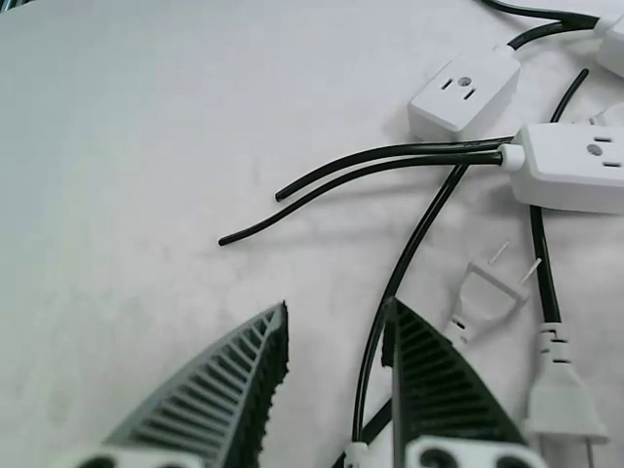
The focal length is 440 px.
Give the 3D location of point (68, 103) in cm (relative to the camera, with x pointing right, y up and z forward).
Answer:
(-19.2, 10.2, 34.6)

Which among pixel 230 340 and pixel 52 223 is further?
pixel 52 223

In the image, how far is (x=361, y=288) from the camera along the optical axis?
0.205 m

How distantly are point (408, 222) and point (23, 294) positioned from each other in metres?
0.232

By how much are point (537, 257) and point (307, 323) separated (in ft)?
0.340

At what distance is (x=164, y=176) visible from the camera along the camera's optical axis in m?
0.276

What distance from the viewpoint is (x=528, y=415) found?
0.162 metres

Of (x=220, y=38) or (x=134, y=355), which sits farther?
(x=220, y=38)

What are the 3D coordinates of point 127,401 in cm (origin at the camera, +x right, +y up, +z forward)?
(-9.1, -8.1, 21.5)

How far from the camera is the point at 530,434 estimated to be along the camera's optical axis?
0.157 m

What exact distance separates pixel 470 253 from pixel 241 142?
148 millimetres

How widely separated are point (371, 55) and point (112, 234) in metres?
0.191

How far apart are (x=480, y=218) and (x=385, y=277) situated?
5.2 cm

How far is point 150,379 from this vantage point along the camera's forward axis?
21.6 cm

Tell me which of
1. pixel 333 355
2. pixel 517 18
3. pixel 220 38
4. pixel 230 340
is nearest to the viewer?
pixel 230 340

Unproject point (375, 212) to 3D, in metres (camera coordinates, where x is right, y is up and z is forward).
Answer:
(0.031, 0.011, 0.220)

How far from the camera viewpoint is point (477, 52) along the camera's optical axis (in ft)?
0.738

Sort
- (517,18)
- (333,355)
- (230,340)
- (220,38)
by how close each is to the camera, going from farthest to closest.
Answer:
(220,38)
(517,18)
(333,355)
(230,340)

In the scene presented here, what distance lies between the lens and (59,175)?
308mm

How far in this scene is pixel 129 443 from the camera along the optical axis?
0.080m

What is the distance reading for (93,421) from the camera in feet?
0.708

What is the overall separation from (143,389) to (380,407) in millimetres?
116

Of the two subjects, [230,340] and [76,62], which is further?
[76,62]
